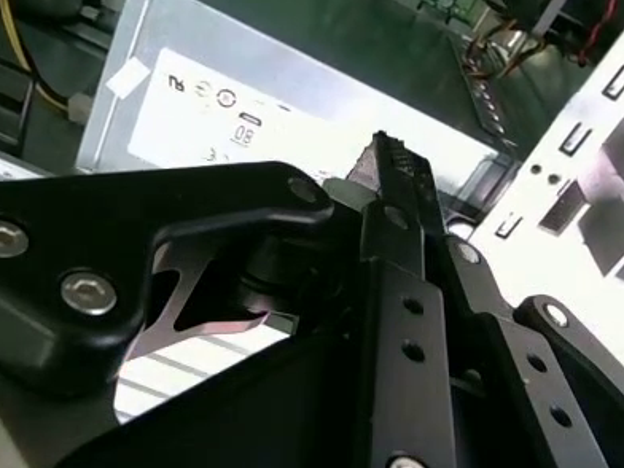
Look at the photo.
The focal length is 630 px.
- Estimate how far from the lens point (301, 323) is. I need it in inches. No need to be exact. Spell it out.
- four inches
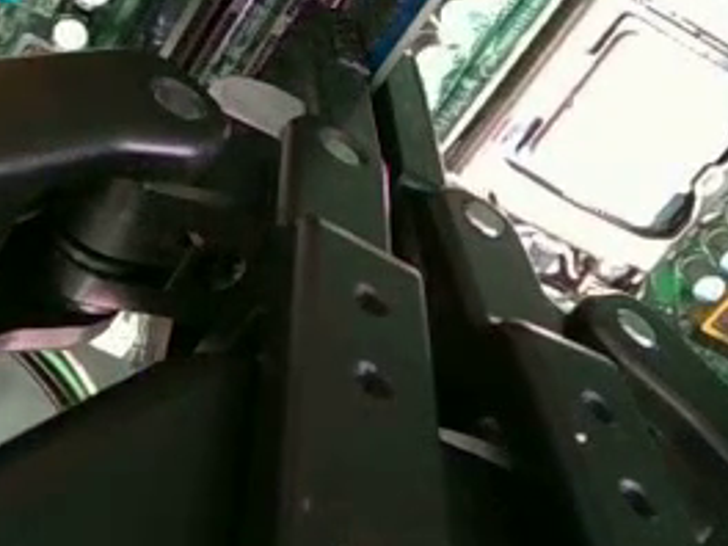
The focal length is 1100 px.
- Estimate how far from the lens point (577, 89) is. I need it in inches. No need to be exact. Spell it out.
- seven inches
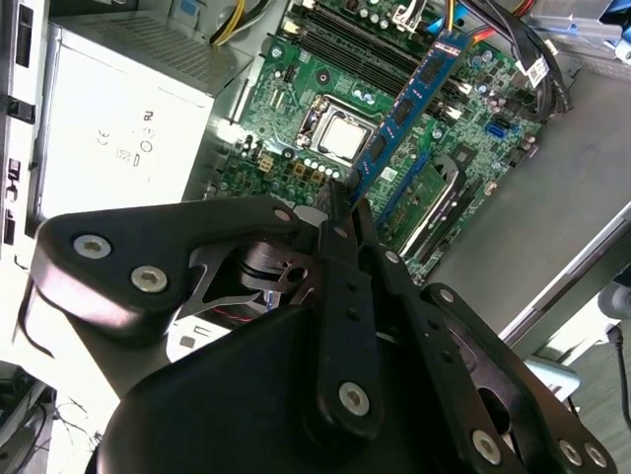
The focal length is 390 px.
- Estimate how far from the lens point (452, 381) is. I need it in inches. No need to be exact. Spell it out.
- three inches
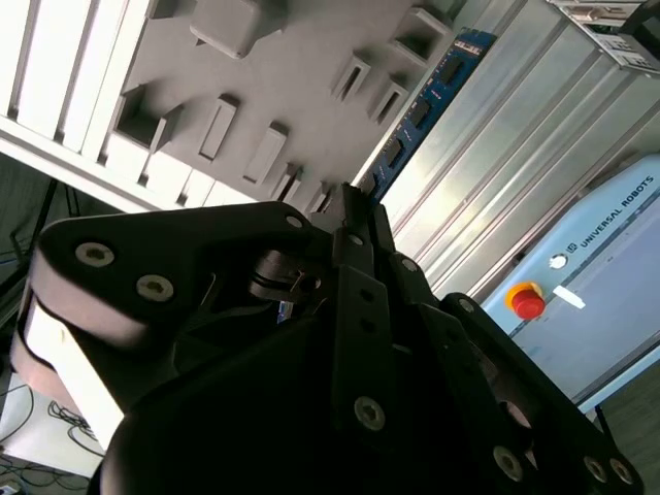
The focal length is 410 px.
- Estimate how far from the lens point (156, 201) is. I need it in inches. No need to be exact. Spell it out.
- sixteen inches
